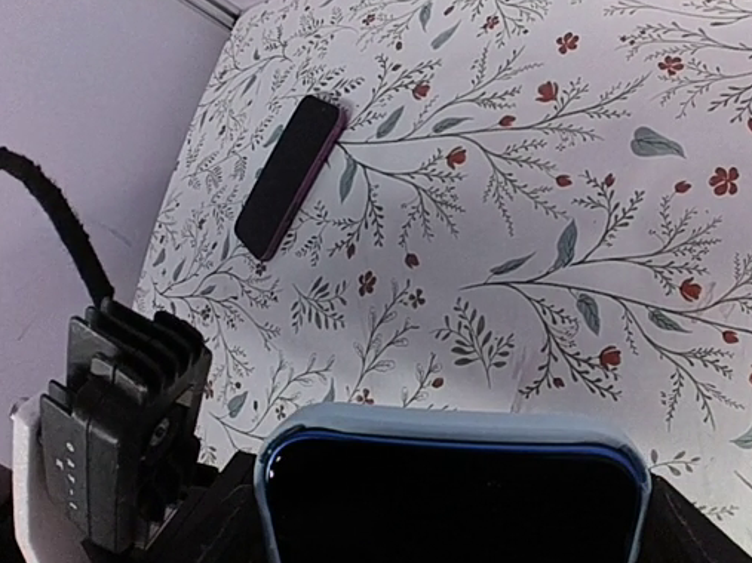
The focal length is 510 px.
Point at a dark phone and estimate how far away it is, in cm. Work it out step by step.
Location: (304, 144)
Edge pixels: (248, 250), (327, 102)
Span in pixels = sqrt((327 - 248)**2 + (250 - 102)**2) = 168 px
Actual span ~ 14.6 cm
Depth = focal length * actual span / span in pixels = 510 * 14.6 / 168 = 44.3 cm
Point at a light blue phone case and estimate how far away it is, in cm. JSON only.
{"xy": [476, 430], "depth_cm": 8.4}
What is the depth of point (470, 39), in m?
0.355
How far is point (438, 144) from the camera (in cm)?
34.3
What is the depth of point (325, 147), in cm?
39.8
